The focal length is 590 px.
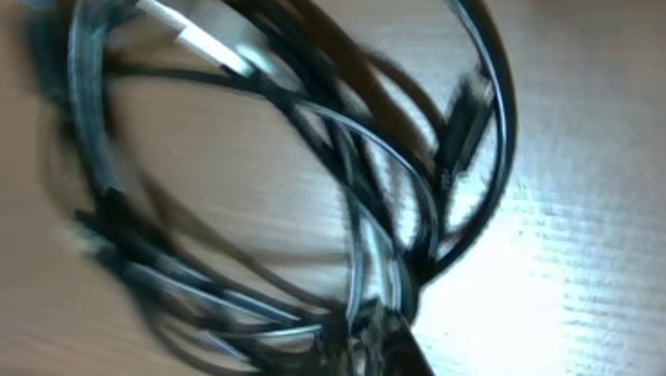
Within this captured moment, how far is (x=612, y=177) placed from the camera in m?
0.154

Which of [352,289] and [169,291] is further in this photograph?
[169,291]

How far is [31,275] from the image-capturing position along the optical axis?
0.257 m

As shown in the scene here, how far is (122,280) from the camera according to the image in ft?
0.782

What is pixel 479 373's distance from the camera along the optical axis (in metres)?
0.196

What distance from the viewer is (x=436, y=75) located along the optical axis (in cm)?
15.8

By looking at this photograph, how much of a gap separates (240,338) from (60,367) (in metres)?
0.107

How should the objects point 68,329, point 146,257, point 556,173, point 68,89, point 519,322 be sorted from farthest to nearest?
1. point 68,329
2. point 146,257
3. point 68,89
4. point 519,322
5. point 556,173

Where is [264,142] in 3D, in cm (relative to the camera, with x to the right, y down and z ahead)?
(-2.2, -1.4, 18.6)

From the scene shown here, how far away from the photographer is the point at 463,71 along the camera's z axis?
0.155 meters

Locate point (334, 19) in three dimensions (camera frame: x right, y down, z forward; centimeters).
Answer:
(0.1, -4.7, 16.1)

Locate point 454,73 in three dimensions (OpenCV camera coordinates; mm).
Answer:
(33, -31, 156)

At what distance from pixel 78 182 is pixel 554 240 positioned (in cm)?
16.9

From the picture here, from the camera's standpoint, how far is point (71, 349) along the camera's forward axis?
0.887 ft

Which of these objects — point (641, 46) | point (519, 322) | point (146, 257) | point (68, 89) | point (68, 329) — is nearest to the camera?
point (641, 46)

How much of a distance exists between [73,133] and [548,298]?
171mm

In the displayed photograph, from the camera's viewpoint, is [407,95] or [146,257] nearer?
[407,95]

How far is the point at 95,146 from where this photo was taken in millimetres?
212

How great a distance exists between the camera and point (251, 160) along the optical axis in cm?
19.1

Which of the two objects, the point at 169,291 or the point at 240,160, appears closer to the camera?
the point at 240,160

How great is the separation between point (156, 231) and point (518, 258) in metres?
0.128

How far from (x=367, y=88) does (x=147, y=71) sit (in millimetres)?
74

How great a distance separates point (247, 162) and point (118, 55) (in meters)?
0.054
